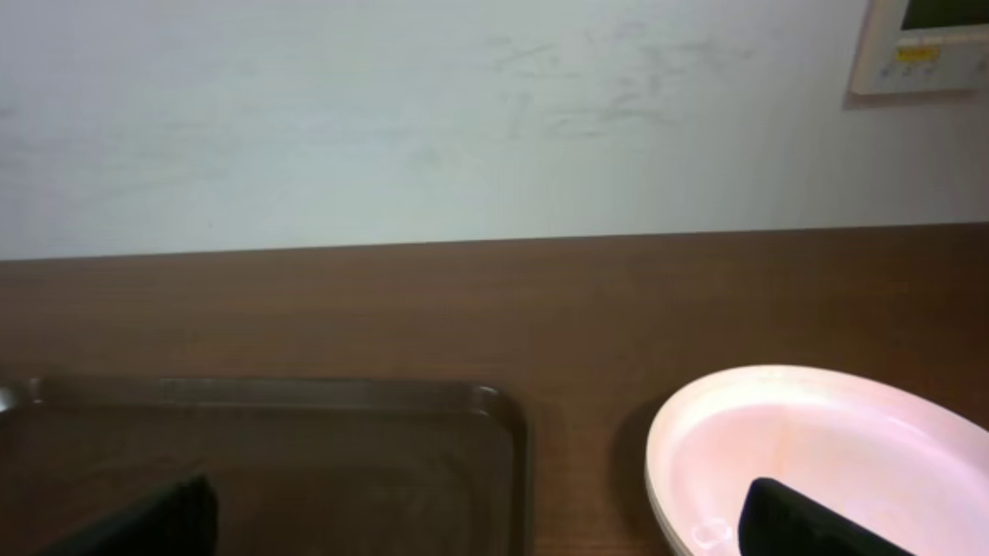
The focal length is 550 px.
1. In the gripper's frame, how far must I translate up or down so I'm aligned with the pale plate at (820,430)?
down by 136 millimeters
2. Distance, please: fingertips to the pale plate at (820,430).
317 millimeters
